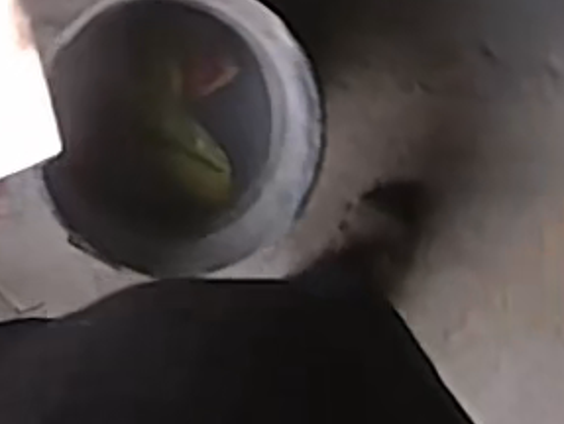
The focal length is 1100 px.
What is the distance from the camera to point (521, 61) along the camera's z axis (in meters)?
1.37

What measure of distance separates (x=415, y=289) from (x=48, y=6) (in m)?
0.61

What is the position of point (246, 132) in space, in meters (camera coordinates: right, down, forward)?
(-0.042, -0.095, 1.312)

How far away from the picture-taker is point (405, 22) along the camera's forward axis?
141.4 cm

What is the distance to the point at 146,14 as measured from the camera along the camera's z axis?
1.24 m

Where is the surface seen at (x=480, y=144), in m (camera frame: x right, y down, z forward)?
(0.252, -0.087, 1.426)

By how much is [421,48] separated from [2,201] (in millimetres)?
570

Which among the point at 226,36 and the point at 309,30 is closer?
the point at 226,36

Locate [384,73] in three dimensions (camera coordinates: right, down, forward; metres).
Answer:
(0.133, -0.181, 1.446)

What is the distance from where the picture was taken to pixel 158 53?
1265mm

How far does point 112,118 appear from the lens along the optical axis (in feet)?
4.20

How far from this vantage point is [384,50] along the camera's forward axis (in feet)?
4.71

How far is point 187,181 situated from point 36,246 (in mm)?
234

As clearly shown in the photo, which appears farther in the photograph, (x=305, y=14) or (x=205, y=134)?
(x=305, y=14)

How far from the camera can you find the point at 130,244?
4.382 feet

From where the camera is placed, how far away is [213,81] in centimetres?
128.7

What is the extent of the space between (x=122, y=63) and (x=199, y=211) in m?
0.21

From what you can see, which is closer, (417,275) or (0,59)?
(0,59)

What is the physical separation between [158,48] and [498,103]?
438 mm

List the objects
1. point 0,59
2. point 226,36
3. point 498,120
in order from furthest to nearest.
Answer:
point 498,120 > point 226,36 > point 0,59

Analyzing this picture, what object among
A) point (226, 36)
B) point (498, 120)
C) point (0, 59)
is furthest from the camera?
point (498, 120)

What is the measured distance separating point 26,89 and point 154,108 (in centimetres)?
91.2

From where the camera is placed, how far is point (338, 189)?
1.50 m
